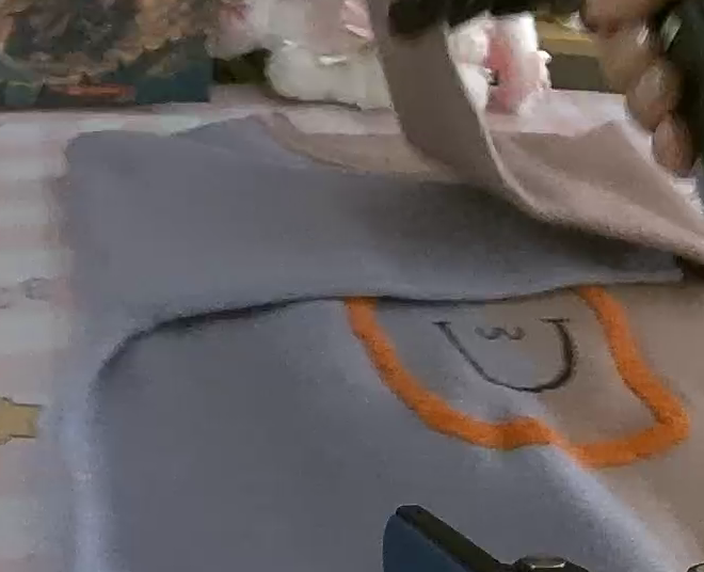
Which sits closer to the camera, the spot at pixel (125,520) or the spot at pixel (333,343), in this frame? The spot at pixel (125,520).
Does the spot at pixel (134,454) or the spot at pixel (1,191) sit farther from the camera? The spot at pixel (1,191).
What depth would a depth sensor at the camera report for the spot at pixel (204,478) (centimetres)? 25.7 centimetres.
